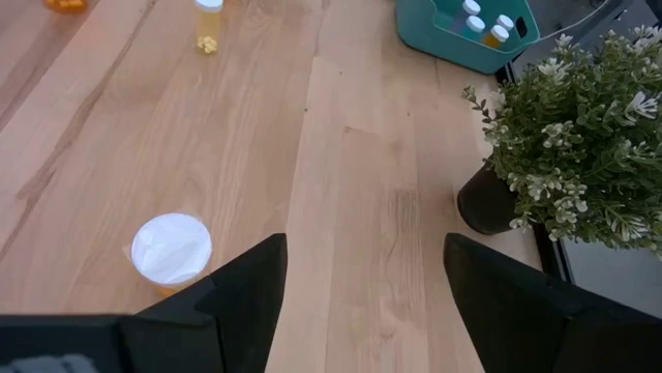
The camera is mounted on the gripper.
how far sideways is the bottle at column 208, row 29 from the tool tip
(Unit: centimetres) 13.9 cm left.
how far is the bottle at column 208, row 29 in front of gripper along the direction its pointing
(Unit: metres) 0.284 m.
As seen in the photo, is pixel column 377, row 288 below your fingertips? Yes.
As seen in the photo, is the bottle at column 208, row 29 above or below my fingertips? Above.
